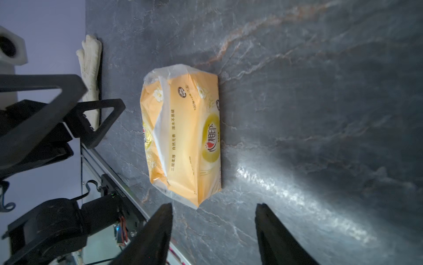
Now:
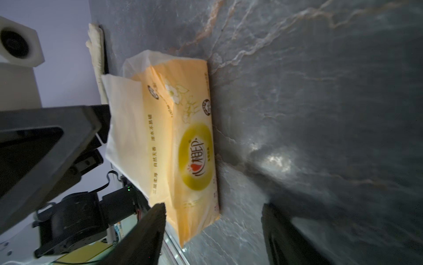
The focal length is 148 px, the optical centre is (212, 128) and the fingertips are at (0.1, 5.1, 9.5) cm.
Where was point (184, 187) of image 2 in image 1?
[202, 159]
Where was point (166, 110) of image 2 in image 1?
[191, 105]
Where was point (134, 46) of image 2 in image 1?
[144, 60]
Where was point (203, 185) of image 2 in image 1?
[214, 159]
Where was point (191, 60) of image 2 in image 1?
[209, 74]
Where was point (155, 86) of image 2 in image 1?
[187, 87]
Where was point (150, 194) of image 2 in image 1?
[168, 171]
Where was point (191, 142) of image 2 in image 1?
[209, 126]
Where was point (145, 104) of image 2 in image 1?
[172, 101]
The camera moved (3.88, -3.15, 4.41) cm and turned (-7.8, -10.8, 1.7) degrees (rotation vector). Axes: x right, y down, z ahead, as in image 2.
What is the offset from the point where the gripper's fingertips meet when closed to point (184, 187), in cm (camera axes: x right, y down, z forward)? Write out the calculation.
Same point in image 1: (202, 159)
Lens distortion: small
Corrected for the turn = (202, 159) rotated by (7.8, 10.8, -1.7) degrees = (231, 138)
Shift in y = 138 - 187 = -49 px
Pixels from centre = 138 - 128 = 10 px
Depth = (focal length * move down - pixels from centre * move ahead) / shift = (148 * (-3.15) - 10 * 4.41) / (-49) = (-466.2 - 44.1) / (-49) = -510.3 / (-49) = 10.4 cm
Right of the camera ≈ -1.9 cm
Down from the camera ≈ 3.8 cm
From the fingertips = (right, down, depth) - fingertips = (-1.9, 3.8, 10.4) - (0.1, 5.1, 9.5) = (-2.0, -1.3, 0.9) cm
If I closed now, would that point be between the fingertips? maybe
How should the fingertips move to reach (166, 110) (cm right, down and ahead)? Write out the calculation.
Same point in image 1: (191, 105)
Lens distortion: small
Corrected for the turn = (191, 105) rotated by (7.8, 10.8, -1.7) degrees = (218, 84)
Shift in x = 218 - 166 = 52 px
Pixels from centre = 218 - 212 = 6 px
Depth = (focal length * move right - pixels from centre * move ahead) / shift = (148 * 3.88 - 6 * 4.41) / 52 = (574.24 - 26.46) / 52 = 547.78 / 52 = 10.5 cm
Right of the camera = (x - centre x) * depth / focal length = (166 - 212) * 10.5 / 148 = -3.3 cm
Down from the camera = (y - centre y) * depth / focal length = (110 - 128) * 10.5 / 148 = -1.3 cm
From the fingertips = (right, down, depth) - fingertips = (-3.3, -1.3, 10.5) - (0.1, 5.1, 9.5) = (-3.4, -6.4, 1.0) cm
If I closed now, would that point be between the fingertips? no
